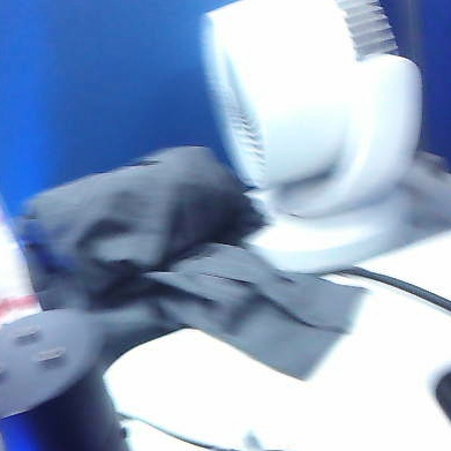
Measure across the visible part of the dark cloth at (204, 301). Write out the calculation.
Physical span ≈ 25.5 cm
Edge pixels: (74, 181), (278, 369)
Span in pixels = √((278 - 74)² + (369 - 181)²) = 277 px
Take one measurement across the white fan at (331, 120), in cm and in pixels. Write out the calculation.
Physical span ≈ 21.3 cm
Edge pixels: (226, 145), (420, 99)
Span in pixels = √((420 - 226)² + (145 - 99)²) = 199 px
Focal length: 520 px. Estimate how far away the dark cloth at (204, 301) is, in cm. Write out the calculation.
Distance from the camera = focal length · physical span / span in pixels = 520 · 25.5 / 277 = 47.9 cm
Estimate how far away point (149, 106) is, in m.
0.66
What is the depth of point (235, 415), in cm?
39.1
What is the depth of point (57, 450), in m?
0.19
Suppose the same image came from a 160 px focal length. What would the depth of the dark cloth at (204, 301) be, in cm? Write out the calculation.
Distance from the camera = focal length · physical span / span in pixels = 160 · 25.5 / 277 = 14.7 cm
